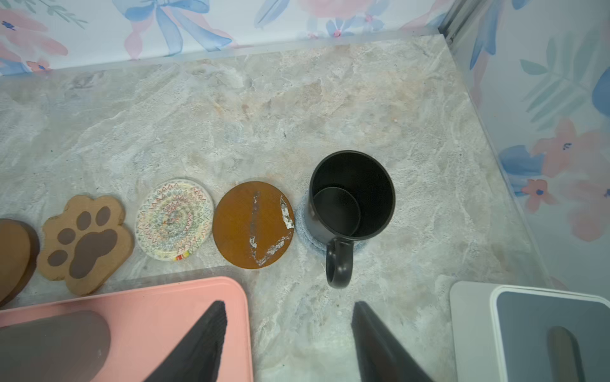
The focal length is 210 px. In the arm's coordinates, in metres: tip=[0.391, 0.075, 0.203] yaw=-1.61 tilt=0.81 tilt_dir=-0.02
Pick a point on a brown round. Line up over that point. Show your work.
Brown round: at (253, 232)
Going straight down, the gripper lands at: (289, 286)
Offset right in the image ~ -0.047 m
Offset up in the image ~ 0.062 m
Image right, in the arm's axes = (cos(yaw), sin(yaw)) = (cos(-1.61), sin(-1.61)) = (-0.039, -0.999)
Image up, in the arm's axes = (-sin(yaw), cos(yaw)) = (0.999, -0.039)
Move = offset right * image right + offset up * image up = -0.047 * (-0.039, -0.999) + 0.062 * (0.999, -0.039) = (0.064, 0.045) m
New position = tip + move = (0.391, 0.075) + (0.064, 0.045) = (0.455, 0.120) m
Distance to move = sqrt(0.064**2 + 0.045**2) = 0.078 m
Already lined up (within 0.02 m)? 0.078 >= 0.02, so no
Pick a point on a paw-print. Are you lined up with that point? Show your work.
Paw-print: at (87, 240)
Going straight down, the gripper lands at: (289, 286)
Offset right in the image ~ -0.268 m
Offset up in the image ~ 0.055 m
Image right, in the arm's axes = (cos(yaw), sin(yaw)) = (cos(-1.61), sin(-1.61)) = (-0.039, -0.999)
Image up, in the arm's axes = (-sin(yaw), cos(yaw)) = (0.999, -0.039)
Move = offset right * image right + offset up * image up = -0.268 * (-0.039, -0.999) + 0.055 * (0.999, -0.039) = (0.065, 0.266) m
New position = tip + move = (0.391, 0.075) + (0.065, 0.266) = (0.456, 0.341) m
Distance to move = sqrt(0.065**2 + 0.266**2) = 0.274 m
Lined up (within 0.02 m)? 0.274 >= 0.02, so no
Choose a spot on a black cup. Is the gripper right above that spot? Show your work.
Black cup: at (352, 198)
Going straight down, the gripper lands at: (289, 286)
Offset right in the image ~ 0.086 m
Offset up in the image ~ 0.103 m
Image right, in the arm's axes = (cos(yaw), sin(yaw)) = (cos(-1.61), sin(-1.61)) = (-0.039, -0.999)
Image up, in the arm's axes = (-sin(yaw), cos(yaw)) = (0.999, -0.039)
Move = offset right * image right + offset up * image up = 0.086 * (-0.039, -0.999) + 0.103 * (0.999, -0.039) = (0.100, -0.090) m
New position = tip + move = (0.391, 0.075) + (0.100, -0.090) = (0.491, -0.015) m
Distance to move = sqrt(0.100**2 + (-0.090)**2) = 0.135 m
Lined up (within 0.02 m)? 0.135 >= 0.02, so no
